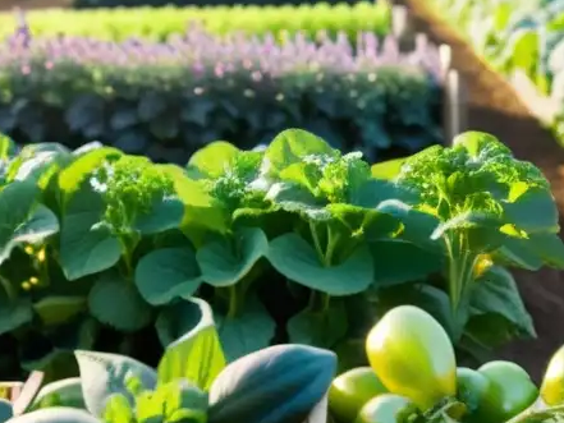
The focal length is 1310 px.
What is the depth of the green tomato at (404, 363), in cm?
242.4
